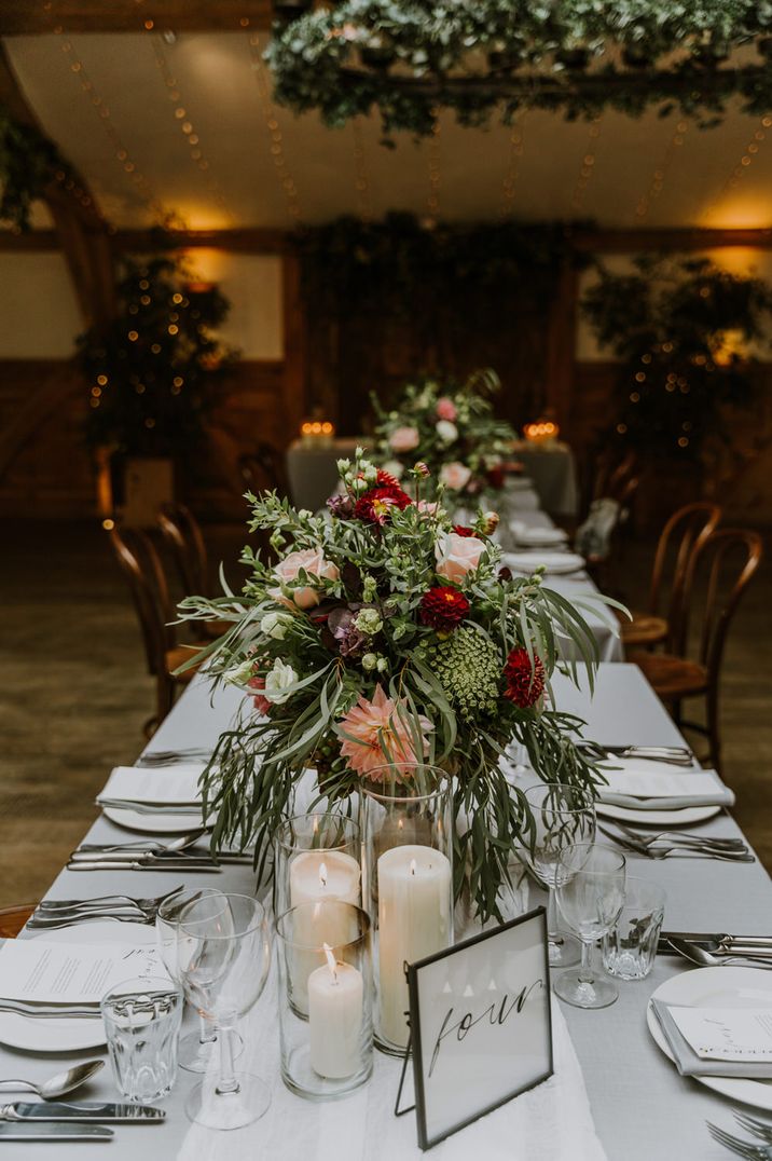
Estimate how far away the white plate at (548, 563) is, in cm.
352.4
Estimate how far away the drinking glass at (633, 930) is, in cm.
123.0
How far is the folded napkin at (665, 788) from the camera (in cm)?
173.4
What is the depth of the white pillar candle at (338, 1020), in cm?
98.8
